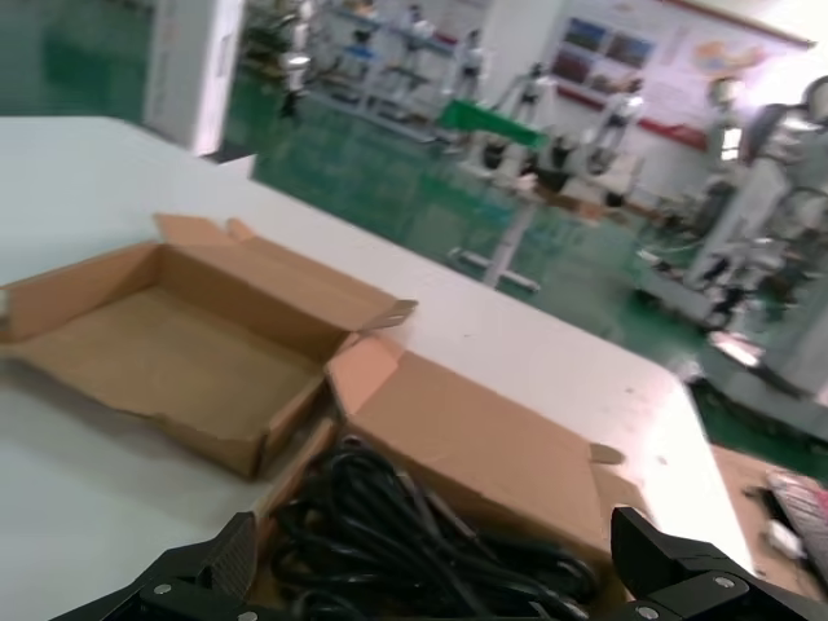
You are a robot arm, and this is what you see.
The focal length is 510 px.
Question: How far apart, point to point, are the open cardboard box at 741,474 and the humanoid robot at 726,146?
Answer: Approx. 2.028 metres

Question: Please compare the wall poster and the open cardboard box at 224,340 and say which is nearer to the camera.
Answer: The open cardboard box

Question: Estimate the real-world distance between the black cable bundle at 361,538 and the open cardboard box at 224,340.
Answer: Approx. 0.290 metres

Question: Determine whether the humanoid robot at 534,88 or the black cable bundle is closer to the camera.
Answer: The black cable bundle

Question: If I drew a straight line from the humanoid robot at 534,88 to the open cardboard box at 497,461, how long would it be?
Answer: Approx. 4.651 metres

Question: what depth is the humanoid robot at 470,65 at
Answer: Approx. 4.716 metres

